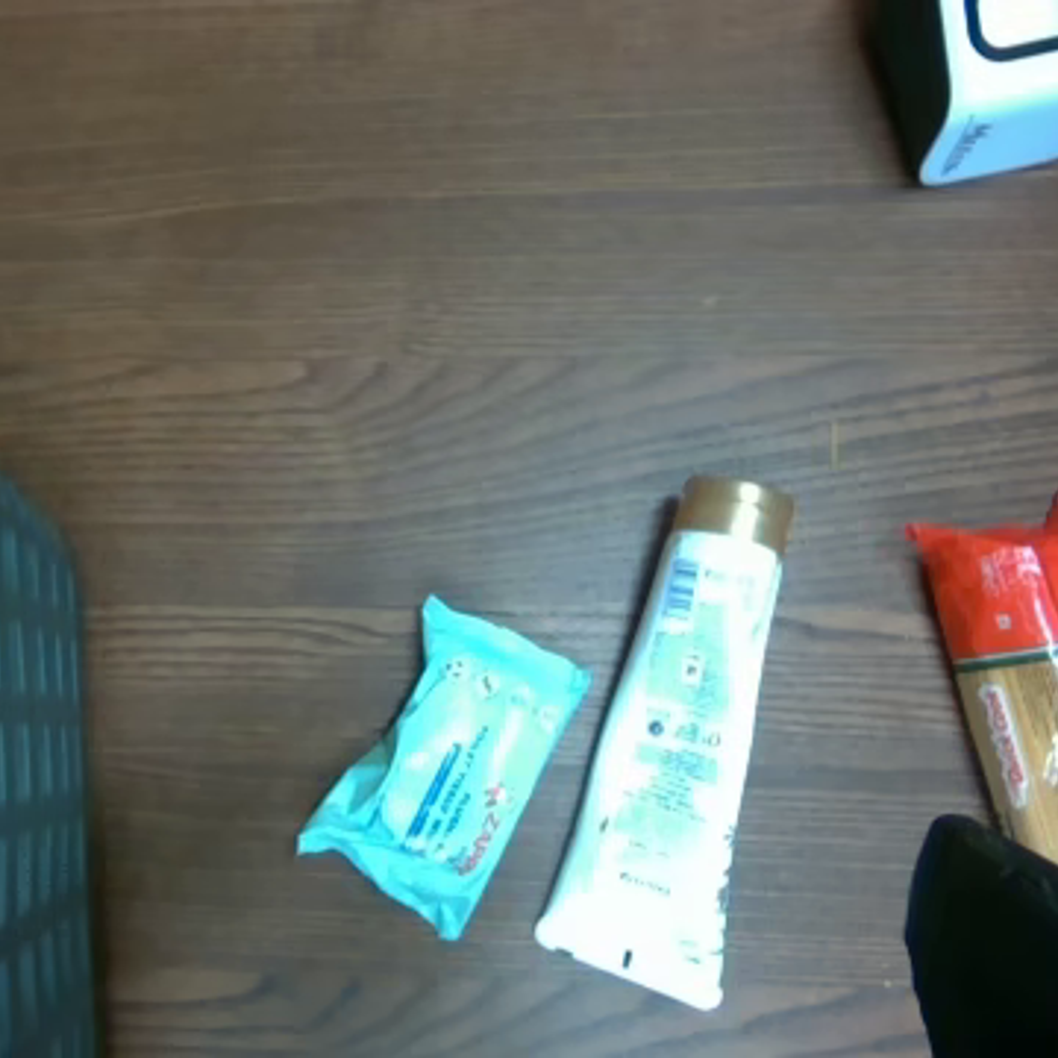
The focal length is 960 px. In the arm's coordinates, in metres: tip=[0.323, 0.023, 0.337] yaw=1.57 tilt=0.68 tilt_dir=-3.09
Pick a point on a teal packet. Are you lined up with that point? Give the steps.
Teal packet: pixel (418, 812)
Going straight down, the gripper lands at: (422, 779)
Offset right in the picture ≈ -0.002 m
Offset up in the picture ≈ -0.013 m
Picture right, in the arm's axes = (cos(yaw), sin(yaw)) = (cos(1.57), sin(1.57)) = (0.001, 1.000)
Picture up, in the arm's axes = (-sin(yaw), cos(yaw)) = (-1.000, 0.001)
Move = offset right × picture right + offset up × picture up = -0.002 × (0.001, 1.000) + (-0.013) × (-1.000, 0.001) = (0.013, -0.002) m
Target = tip + move = (0.323, 0.023) + (0.013, -0.002) = (0.336, 0.021) m
Distance to move = √(0.013² + (-0.002)²) = 0.013 m
Lined up (within 0.02 m)? 0.013 < 0.02, so yes
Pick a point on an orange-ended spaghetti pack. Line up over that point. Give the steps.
Orange-ended spaghetti pack: pixel (1044, 615)
Going straight down, the gripper lands at: (422, 779)
Offset right in the picture ≈ 0.256 m
Offset up in the picture ≈ 0.067 m
Picture right, in the arm's axes = (cos(yaw), sin(yaw)) = (cos(1.57), sin(1.57)) = (0.001, 1.000)
Picture up, in the arm's axes = (-sin(yaw), cos(yaw)) = (-1.000, 0.001)
Move = offset right × picture right + offset up × picture up = 0.256 × (0.001, 1.000) + 0.067 × (-1.000, 0.001) = (-0.067, 0.256) m
Target = tip + move = (0.323, 0.023) + (-0.067, 0.256) = (0.256, 0.279) m
Distance to move = √((-0.067)² + 0.256²) = 0.265 m
Lined up to begin with (within 0.02 m)? 0.265 ≥ 0.02, so no
